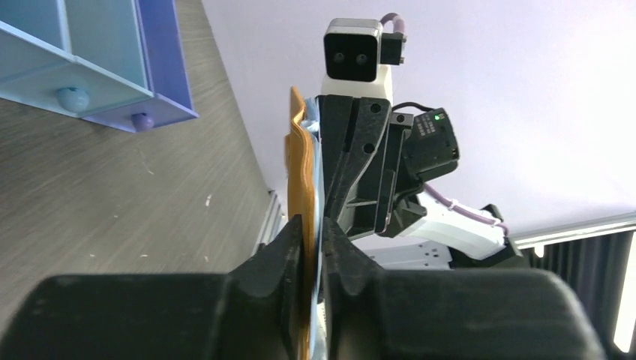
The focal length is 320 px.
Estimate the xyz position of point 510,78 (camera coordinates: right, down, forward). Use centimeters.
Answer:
(42.4, -22.6, 70.9)

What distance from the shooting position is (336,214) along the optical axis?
0.196m

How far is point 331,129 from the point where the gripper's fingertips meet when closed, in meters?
0.104

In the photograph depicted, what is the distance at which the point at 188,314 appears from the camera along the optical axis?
3.2 cm

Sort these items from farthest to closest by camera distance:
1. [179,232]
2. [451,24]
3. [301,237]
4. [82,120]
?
[451,24] → [179,232] → [82,120] → [301,237]

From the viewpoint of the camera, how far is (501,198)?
83.2 cm

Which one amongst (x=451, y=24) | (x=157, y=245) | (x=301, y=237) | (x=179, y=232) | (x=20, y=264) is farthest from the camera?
(x=451, y=24)

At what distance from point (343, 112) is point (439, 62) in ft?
1.826

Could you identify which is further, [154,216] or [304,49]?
[304,49]

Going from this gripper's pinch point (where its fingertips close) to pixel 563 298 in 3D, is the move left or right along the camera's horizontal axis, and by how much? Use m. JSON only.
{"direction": "right", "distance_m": 0.028}

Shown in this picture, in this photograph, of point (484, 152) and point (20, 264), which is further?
point (484, 152)

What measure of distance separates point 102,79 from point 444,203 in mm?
394

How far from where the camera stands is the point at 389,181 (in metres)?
0.250

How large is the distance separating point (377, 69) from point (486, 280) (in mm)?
248

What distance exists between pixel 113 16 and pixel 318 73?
47.0cm

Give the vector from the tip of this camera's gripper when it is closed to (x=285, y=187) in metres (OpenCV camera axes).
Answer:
(-0.081, 0.000, 0.681)

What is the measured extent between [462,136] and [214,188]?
57.8cm

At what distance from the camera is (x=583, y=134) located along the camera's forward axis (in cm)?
75.9

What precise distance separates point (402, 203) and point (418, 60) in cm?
45.1

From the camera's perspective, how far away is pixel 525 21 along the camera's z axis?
26.09 inches

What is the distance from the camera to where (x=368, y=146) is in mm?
229

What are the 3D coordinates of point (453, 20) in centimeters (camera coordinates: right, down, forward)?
(27.9, -33.0, 66.4)

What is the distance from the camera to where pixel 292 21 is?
0.661 m

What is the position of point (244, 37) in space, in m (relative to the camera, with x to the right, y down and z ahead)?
(-0.155, -0.300, 0.674)

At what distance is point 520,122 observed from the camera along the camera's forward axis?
0.749m

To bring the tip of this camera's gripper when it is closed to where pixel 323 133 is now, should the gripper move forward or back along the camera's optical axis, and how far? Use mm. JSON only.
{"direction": "forward", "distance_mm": 86}

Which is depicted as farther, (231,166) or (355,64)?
(231,166)
